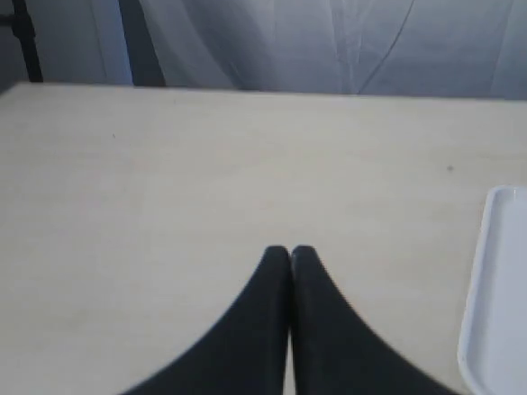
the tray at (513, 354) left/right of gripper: right
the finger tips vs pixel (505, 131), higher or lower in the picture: lower
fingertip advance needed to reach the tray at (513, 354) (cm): 14.2
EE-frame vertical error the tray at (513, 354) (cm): 16.3 down
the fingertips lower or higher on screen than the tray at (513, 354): higher
